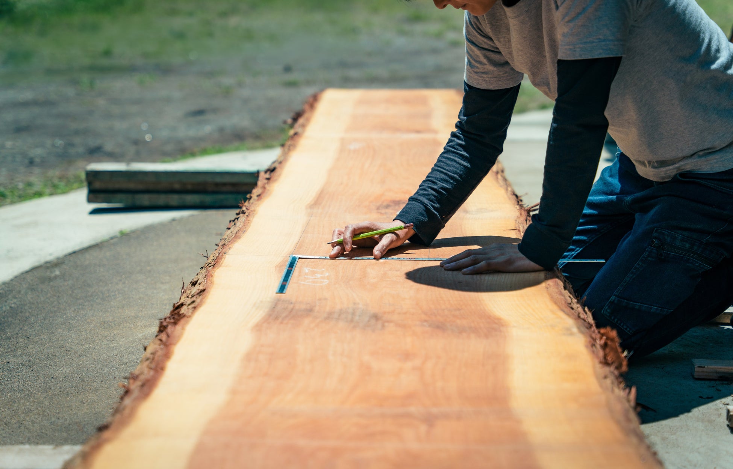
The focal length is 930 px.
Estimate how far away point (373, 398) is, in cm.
146.5
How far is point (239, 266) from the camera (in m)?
1.867
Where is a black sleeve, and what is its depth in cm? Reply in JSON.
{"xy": [570, 155], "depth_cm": 169.3}
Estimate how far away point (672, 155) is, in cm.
187.8
